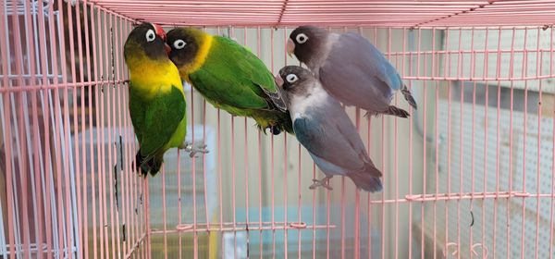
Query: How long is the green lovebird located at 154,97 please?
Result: 0.130 m
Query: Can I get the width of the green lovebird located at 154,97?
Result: 0.048 m
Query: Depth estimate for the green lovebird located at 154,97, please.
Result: 0.661 m
